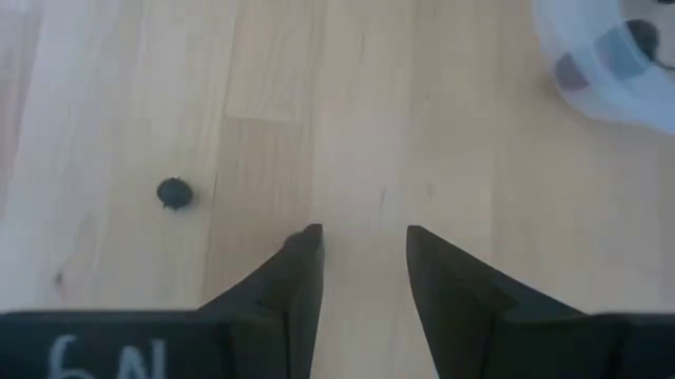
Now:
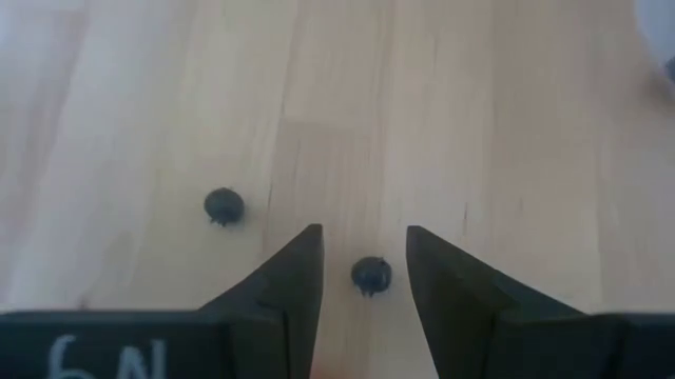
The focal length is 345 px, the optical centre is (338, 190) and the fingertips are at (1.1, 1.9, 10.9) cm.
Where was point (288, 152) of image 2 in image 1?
[230, 144]
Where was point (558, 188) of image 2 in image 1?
[461, 176]
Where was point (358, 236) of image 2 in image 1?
[291, 217]
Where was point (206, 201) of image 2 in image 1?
[158, 189]
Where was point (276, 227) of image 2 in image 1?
[221, 212]
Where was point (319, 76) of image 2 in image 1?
[257, 73]
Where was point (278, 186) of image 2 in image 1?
[222, 176]
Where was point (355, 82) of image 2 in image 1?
[290, 78]
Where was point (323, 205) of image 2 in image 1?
[261, 191]
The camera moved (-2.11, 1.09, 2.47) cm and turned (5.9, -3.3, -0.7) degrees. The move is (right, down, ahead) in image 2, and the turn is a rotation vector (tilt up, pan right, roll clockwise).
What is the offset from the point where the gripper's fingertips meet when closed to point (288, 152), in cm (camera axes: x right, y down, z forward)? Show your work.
In image 1: (230, 144)
Lens distortion: small
Without the rotation = (230, 144) rotated by (-5.9, 3.3, 0.7) degrees = (253, 179)
Parallax in x = 253 - 288 = -35 px
Pixels from centre = 253 - 338 = -85 px
Depth = (focal length * move right - pixels from centre * move ahead) / parallax = (345 * (-2.11) - (-85) * 2.47) / (-35) = (-727.95 - (-209.95)) / (-35) = -518 / (-35) = 14.8 cm
Right of the camera = (x - centre x) * depth / focal length = (288 - 338) * 14.8 / 345 = -2.1 cm
Down from the camera = (y - centre y) * depth / focal length = (152 - 190) * 14.8 / 345 = -1.6 cm
Offset = (right, down, depth) - fingertips = (-2.1, -1.6, 14.8) - (1.1, 1.9, 10.9) = (-3.2, -3.5, 3.9) cm
Between the fingers? no
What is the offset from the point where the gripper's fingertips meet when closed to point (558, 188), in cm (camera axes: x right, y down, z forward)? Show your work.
In image 1: (461, 176)
Lens distortion: small
Without the rotation = (461, 176) rotated by (-5.9, 3.3, 0.7) degrees = (484, 213)
Parallax in x = 484 - 558 = -74 px
Pixels from centre = 484 - 338 = 146 px
Depth = (focal length * move right - pixels from centre * move ahead) / parallax = (345 * (-2.11) - 146 * 2.47) / (-74) = (-727.95 - 360.62) / (-74) = -1088.57 / (-74) = 14.7 cm
Right of the camera = (x - centre x) * depth / focal length = (558 - 338) * 14.7 / 345 = 9.4 cm
Down from the camera = (y - centre y) * depth / focal length = (188 - 190) * 14.7 / 345 = -0.1 cm
Offset = (right, down, depth) - fingertips = (9.4, -0.1, 14.7) - (1.1, 1.9, 10.9) = (8.3, -2.0, 3.8) cm
Between the fingers? no
